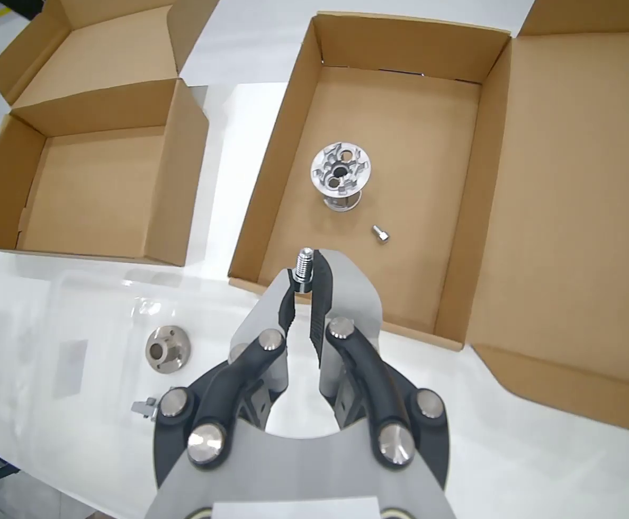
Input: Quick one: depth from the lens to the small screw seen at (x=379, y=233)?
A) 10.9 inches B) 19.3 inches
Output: A)
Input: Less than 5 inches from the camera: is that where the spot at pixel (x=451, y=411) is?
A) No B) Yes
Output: A)
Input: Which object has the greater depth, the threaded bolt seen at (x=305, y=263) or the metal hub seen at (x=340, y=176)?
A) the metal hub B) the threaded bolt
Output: A)
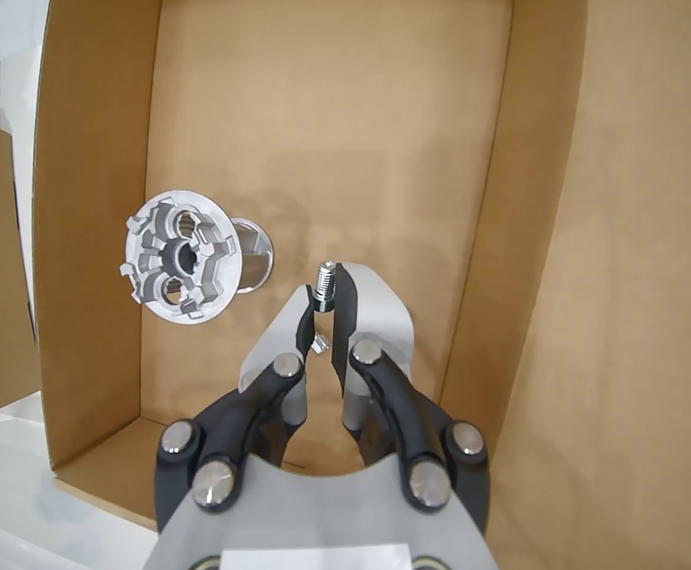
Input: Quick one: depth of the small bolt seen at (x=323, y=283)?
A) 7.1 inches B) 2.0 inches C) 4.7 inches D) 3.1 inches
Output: C)
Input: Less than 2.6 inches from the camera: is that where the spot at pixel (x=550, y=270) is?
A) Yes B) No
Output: B)
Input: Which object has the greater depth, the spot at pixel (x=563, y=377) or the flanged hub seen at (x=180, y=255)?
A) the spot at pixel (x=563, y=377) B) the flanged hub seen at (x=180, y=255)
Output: B)
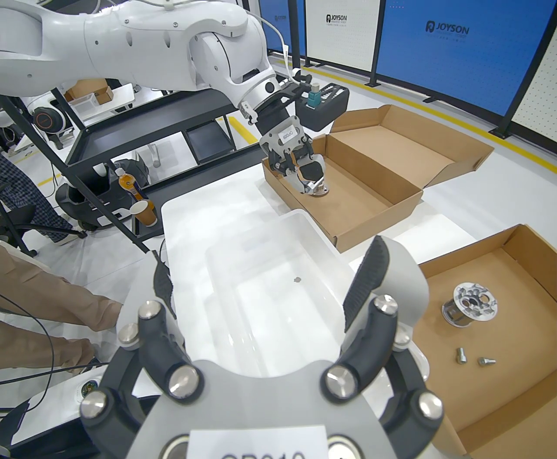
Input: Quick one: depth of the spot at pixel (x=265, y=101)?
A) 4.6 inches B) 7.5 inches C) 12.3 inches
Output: C)
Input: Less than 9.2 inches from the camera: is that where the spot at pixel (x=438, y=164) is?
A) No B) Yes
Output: A)
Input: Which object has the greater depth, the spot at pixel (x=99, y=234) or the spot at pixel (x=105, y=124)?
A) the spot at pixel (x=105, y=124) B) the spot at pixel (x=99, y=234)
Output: B)
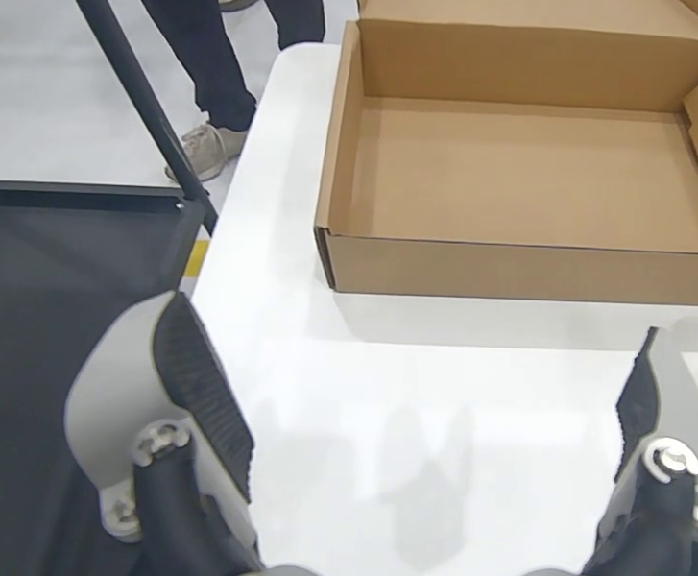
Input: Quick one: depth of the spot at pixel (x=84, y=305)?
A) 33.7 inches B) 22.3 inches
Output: B)
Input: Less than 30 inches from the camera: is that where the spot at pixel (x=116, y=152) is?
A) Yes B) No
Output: B)
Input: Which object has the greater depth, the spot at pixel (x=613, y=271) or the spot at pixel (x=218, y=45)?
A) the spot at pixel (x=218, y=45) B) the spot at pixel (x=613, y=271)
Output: A)
